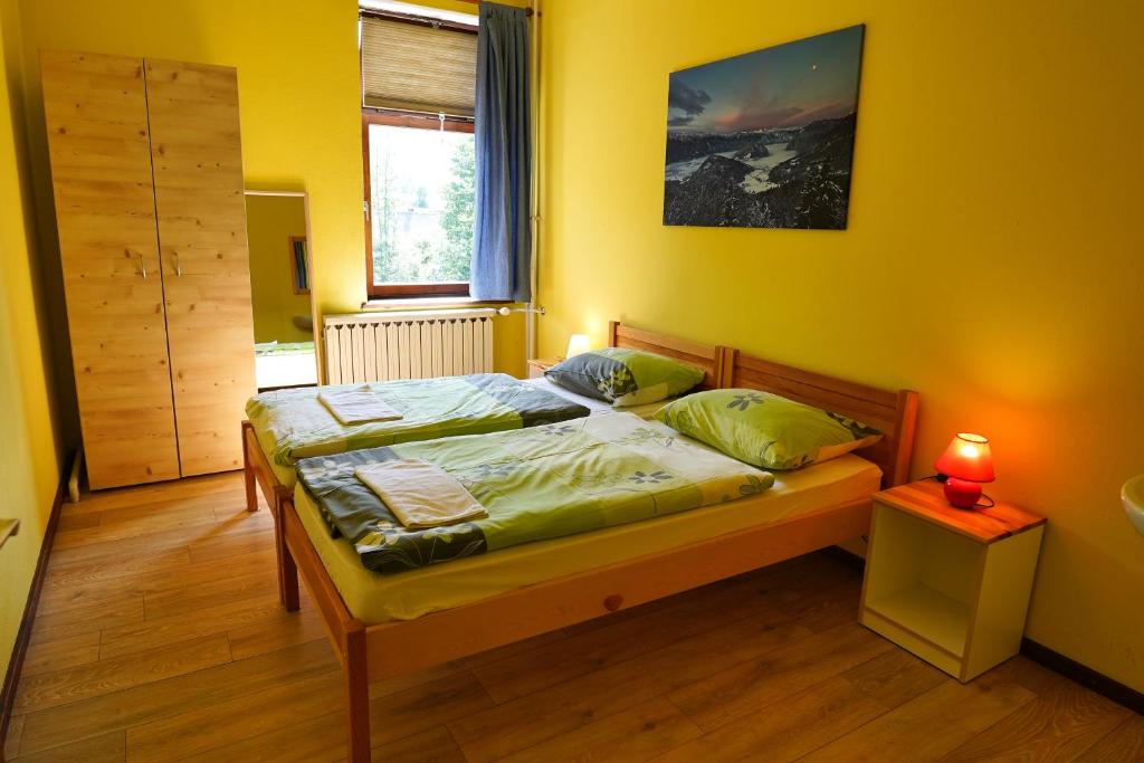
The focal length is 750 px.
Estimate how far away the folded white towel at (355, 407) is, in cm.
316.2
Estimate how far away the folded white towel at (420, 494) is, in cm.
222.3
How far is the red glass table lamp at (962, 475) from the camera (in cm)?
240.2
